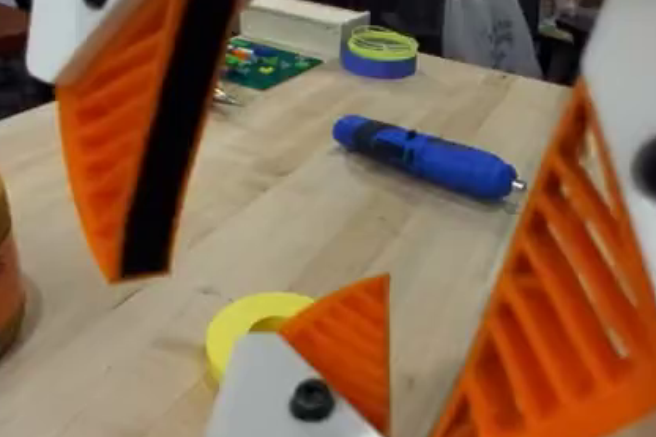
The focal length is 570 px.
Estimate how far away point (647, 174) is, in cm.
10.3
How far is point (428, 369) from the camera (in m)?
0.387
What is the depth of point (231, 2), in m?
0.165
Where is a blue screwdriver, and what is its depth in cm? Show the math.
Pixel: (458, 166)
Endpoints: (422, 179), (436, 137)
Size in pixels = sqrt((436 - 422)^2 + (179 - 137)^2) = 44 px
Physical size: about 4.5 cm
Depth = focal length * physical size / size in pixels = 570 * 4.5 / 44 = 58.3 cm
